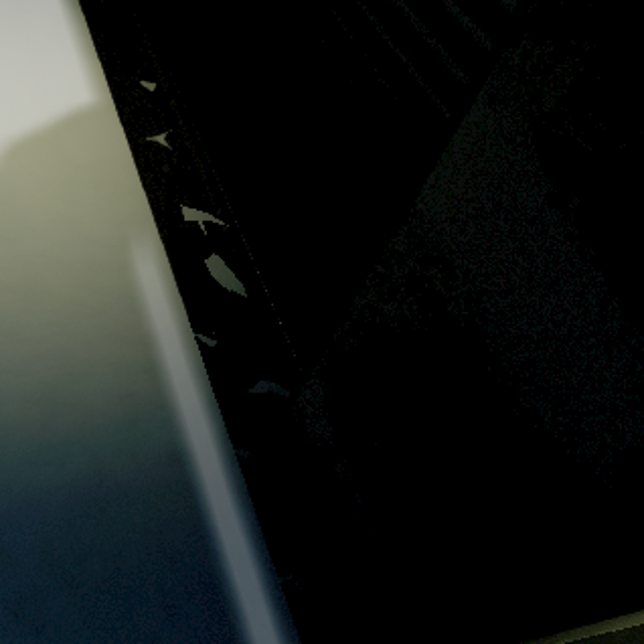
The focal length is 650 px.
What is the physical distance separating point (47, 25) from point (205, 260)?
2.35 meters

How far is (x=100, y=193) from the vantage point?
3723 mm

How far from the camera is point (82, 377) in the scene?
123 inches

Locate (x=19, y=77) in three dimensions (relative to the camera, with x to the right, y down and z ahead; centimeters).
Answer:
(-211, -169, 401)

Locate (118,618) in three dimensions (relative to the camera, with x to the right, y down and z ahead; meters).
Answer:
(-0.85, 1.16, 2.70)

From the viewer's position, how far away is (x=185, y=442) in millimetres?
3134

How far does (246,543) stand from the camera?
301cm

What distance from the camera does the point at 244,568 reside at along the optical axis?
2959 mm

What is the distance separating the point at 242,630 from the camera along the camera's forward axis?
2.83m

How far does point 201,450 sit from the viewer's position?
3.14m

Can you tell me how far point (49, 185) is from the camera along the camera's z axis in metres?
3.63

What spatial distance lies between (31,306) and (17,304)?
0.07m

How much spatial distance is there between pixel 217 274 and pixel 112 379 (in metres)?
0.98

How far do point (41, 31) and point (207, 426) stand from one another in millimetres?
3253

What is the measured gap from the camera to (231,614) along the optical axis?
2850mm

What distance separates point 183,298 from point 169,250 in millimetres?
356

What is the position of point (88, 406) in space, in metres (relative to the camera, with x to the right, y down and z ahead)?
(-1.15, 0.39, 3.06)
